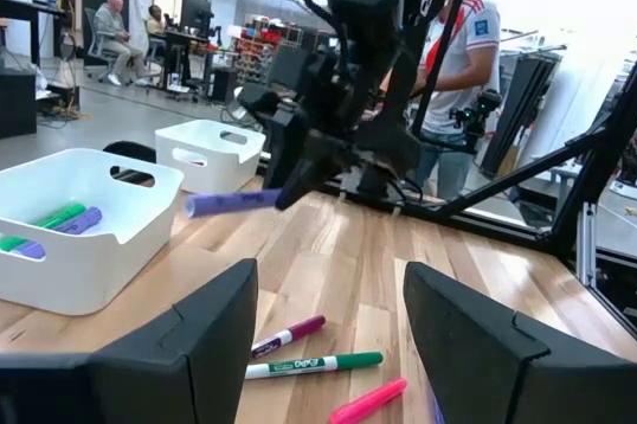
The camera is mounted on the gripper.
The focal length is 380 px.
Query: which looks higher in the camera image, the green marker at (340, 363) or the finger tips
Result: The finger tips.
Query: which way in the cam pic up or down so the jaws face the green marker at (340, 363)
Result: down
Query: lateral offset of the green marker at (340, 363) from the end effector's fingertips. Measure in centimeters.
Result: 1.9 right
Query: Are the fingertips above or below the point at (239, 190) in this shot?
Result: Below.
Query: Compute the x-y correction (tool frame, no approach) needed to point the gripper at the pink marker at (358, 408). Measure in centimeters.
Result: 2.9 right and 18.0 down
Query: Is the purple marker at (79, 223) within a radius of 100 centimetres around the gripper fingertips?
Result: Yes.
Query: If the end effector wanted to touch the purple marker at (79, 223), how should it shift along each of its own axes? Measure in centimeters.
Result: 26.3 left, 10.0 down and 29.8 forward
